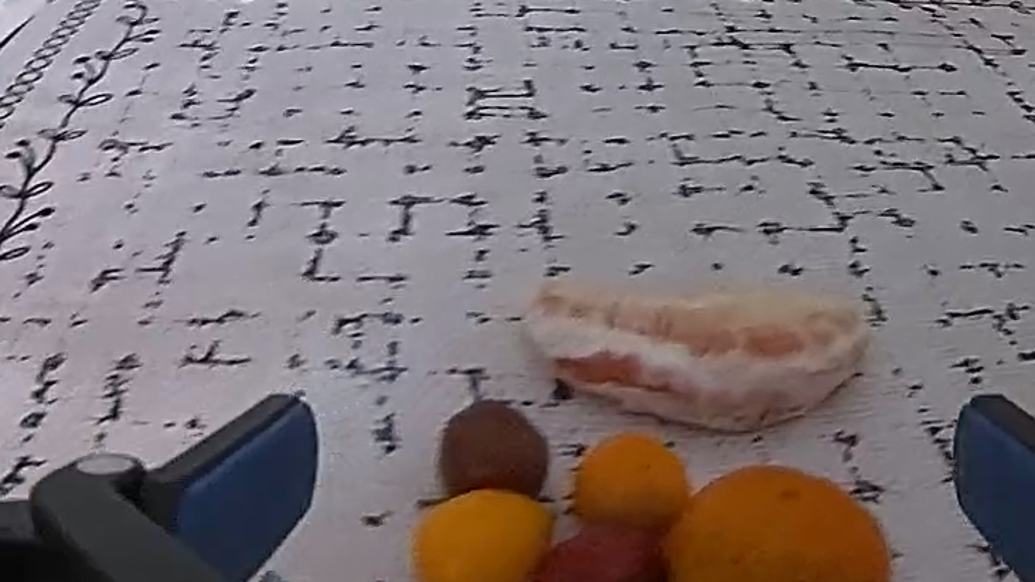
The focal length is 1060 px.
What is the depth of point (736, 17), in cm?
46.8
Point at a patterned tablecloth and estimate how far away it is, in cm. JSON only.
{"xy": [511, 119], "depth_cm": 36.6}
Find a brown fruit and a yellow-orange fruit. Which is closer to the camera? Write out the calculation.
Brown fruit: pixel (490, 448), depth ≈ 20.9 cm
Yellow-orange fruit: pixel (484, 550), depth ≈ 18.6 cm
Comparison: 18.6 < 20.9
Closer to the camera: yellow-orange fruit
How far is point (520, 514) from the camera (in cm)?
19.2
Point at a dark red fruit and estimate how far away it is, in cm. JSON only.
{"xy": [602, 578], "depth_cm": 18.1}
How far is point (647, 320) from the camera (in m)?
0.248
